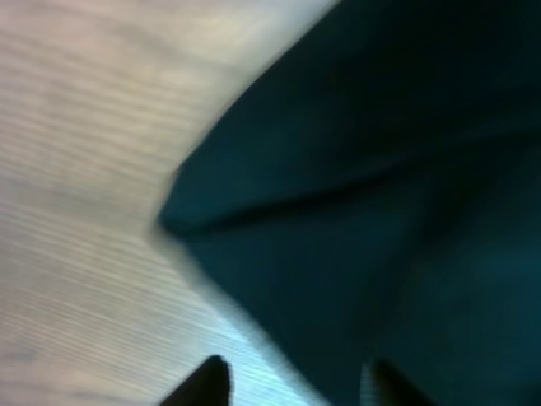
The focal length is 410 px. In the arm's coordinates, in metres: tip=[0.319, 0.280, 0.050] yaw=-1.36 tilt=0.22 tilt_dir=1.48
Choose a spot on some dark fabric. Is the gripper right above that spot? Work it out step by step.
Dark fabric: pixel (435, 204)
Going straight down, the gripper lands at: (327, 275)
Error right in the picture ≈ 0.033 m
Error up in the picture ≈ 0.028 m
Picture right, in the arm's axes = (cos(yaw), sin(yaw)) = (cos(-1.36), sin(-1.36)) = (0.209, -0.978)
Picture up, in the arm's axes = (-sin(yaw), cos(yaw)) = (0.978, 0.209)
Move = error right × picture right + error up × picture up = 0.033 × (0.209, -0.978) + 0.028 × (0.978, 0.209) = (0.034, -0.026) m
Goal = tip + move = (0.319, 0.280) + (0.034, -0.026) = (0.353, 0.254) m
Distance to move = √(0.034² + (-0.026)²) = 0.043 m
Lined up (within 0.02 m)? 0.043 ≥ 0.02, so no
